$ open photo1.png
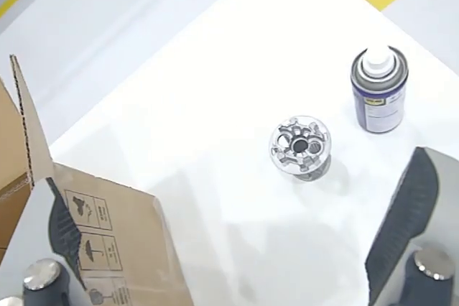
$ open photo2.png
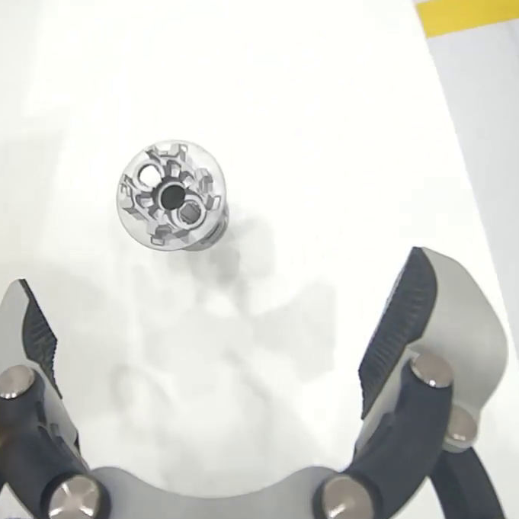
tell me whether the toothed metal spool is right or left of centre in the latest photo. left
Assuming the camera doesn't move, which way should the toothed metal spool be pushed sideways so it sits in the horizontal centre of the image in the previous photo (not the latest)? left
